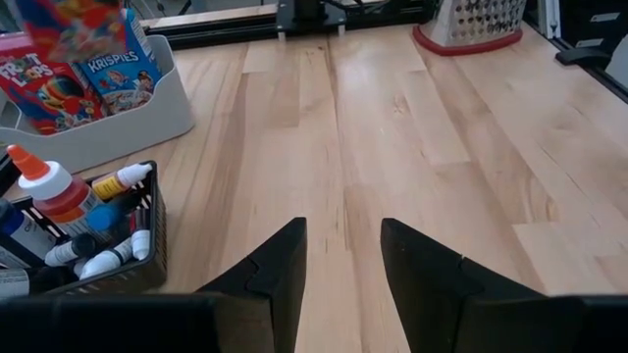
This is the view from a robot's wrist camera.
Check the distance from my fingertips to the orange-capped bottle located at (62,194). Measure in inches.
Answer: 9.1 inches.
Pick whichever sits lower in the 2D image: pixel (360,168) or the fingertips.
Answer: The fingertips.
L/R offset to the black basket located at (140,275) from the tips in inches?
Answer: 5.6 inches to the left.
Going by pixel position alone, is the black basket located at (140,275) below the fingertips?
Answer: Yes.
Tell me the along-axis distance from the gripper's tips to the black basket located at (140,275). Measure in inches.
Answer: 3.9 inches.
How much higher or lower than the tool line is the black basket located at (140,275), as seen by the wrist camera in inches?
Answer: 3.6 inches down.
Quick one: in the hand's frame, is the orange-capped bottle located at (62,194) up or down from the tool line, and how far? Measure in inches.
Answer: 1.3 inches down.
